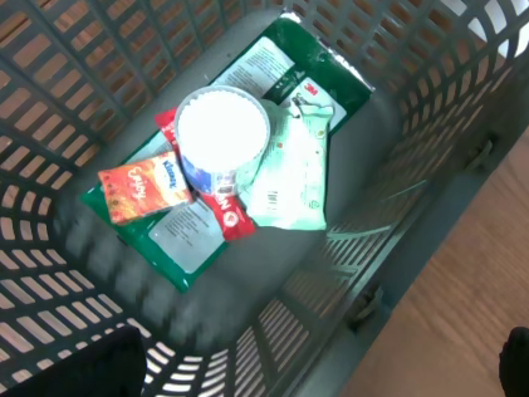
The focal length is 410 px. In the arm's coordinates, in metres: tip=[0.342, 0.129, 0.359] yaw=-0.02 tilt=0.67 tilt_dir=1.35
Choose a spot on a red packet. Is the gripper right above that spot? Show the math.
Red packet: at (236, 224)
Spot straight below the gripper: (266, 300)
Gap right in the picture ≈ -0.033 m
Gap up in the picture ≈ 0.075 m
Picture right, in the arm's axes = (cos(yaw), sin(yaw)) = (cos(-0.02), sin(-0.02)) = (1.000, -0.020)
Picture up, in the arm's axes = (-sin(yaw), cos(yaw)) = (0.020, 1.000)
Move = gap right · picture right + gap up · picture up = -0.033 · (1.000, -0.020) + 0.075 · (0.020, 1.000) = (-0.032, 0.076) m
New position = tip + move = (0.342, 0.129) + (-0.032, 0.076) = (0.310, 0.205) m
Distance to move = √((-0.032)² + 0.076²) = 0.082 m
Lined up (within 0.02 m)? 0.082 ≥ 0.02, so no
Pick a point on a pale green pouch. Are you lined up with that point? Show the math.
Pale green pouch: at (284, 196)
Spot straight below the gripper: (266, 300)
Gap right in the picture ≈ 0.014 m
Gap up in the picture ≈ 0.105 m
Picture right, in the arm's axes = (cos(yaw), sin(yaw)) = (cos(-0.02), sin(-0.02)) = (1.000, -0.020)
Picture up, in the arm's axes = (-sin(yaw), cos(yaw)) = (0.020, 1.000)
Move = gap right · picture right + gap up · picture up = 0.014 · (1.000, -0.020) + 0.105 · (0.020, 1.000) = (0.016, 0.105) m
New position = tip + move = (0.342, 0.129) + (0.016, 0.105) = (0.358, 0.234) m
Distance to move = √(0.016² + 0.105²) = 0.106 m
Lined up (within 0.02 m)? 0.106 ≥ 0.02, so no
